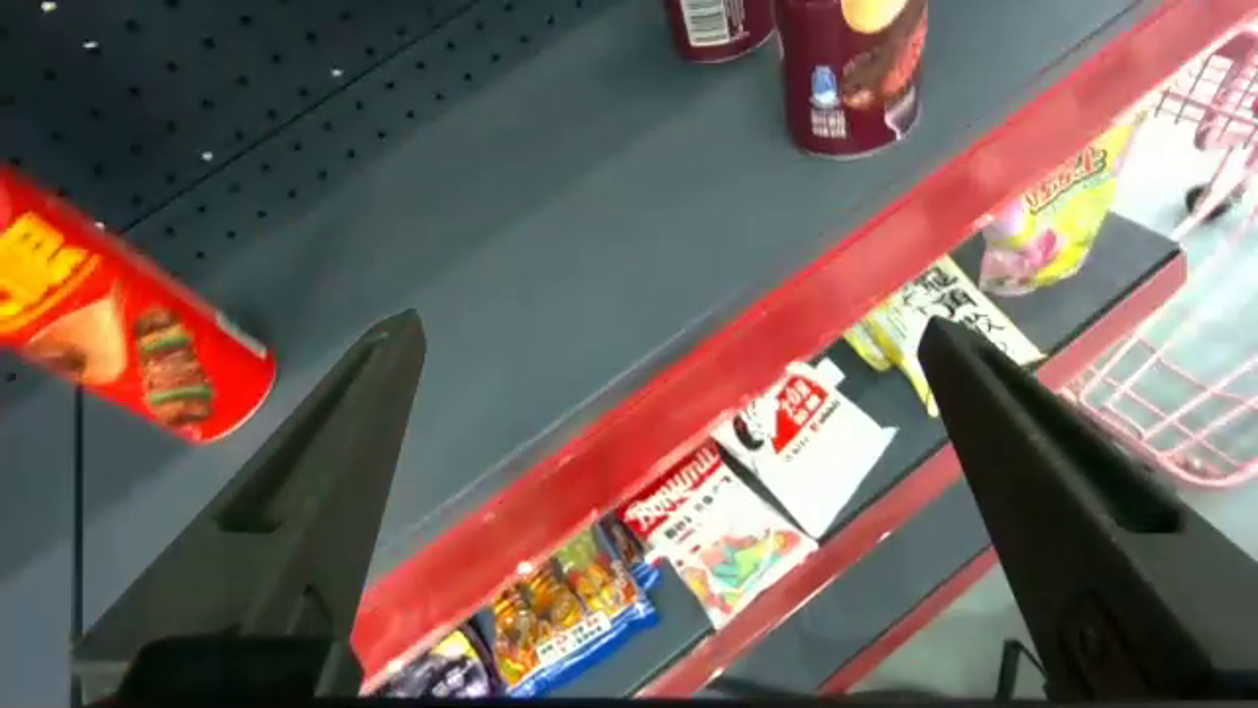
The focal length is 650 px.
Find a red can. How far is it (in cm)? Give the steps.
Position in the image: (128, 315)
Edges: (67, 376), (148, 260)
Apparent span = √((148 - 67)² + (376 - 260)²) = 141 px
Actual span ≈ 6.2 cm
Depth = focal length × actual span / apparent span = 650 × 6.2 / 141 = 28.6 cm
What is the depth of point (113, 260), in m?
0.281
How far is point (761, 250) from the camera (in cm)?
29.9
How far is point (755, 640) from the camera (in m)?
0.631
